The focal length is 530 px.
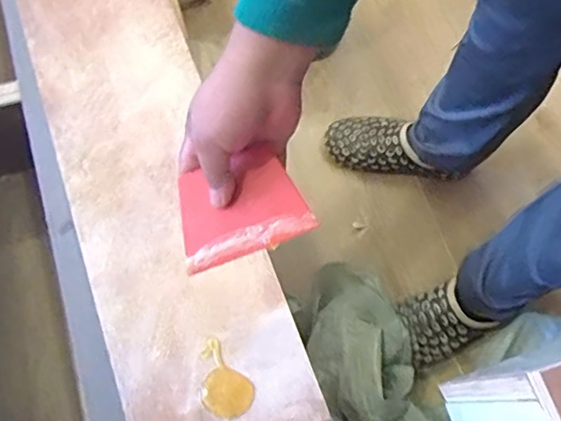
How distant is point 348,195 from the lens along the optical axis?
1.00 meters

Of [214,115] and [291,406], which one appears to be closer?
[214,115]

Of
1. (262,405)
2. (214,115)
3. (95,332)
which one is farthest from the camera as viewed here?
(95,332)

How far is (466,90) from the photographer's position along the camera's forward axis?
79.1 centimetres

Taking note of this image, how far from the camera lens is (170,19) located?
2.400 feet

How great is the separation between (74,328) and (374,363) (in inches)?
15.07

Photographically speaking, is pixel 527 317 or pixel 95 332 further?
pixel 527 317

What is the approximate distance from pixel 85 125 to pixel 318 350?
1.460ft

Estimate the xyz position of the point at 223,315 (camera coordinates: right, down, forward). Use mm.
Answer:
(-65, 119, 598)

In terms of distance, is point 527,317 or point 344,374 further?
point 527,317

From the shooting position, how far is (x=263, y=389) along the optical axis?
0.57 m

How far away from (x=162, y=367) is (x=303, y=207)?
0.27 metres

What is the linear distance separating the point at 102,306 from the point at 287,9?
0.39m

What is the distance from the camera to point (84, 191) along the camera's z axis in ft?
2.12

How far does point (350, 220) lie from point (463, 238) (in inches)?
8.54

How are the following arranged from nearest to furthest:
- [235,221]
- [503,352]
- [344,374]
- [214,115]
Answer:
[214,115] → [235,221] → [344,374] → [503,352]

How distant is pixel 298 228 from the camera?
0.43 m

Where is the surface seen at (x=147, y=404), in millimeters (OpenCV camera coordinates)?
(-143, 207, 566)

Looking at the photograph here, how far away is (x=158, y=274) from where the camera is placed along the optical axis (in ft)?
2.01

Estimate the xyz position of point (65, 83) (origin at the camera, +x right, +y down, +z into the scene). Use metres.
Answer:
(-0.284, -0.169, 0.700)

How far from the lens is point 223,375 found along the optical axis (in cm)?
56.9

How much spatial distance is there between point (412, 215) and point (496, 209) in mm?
167

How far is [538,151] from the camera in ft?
3.37
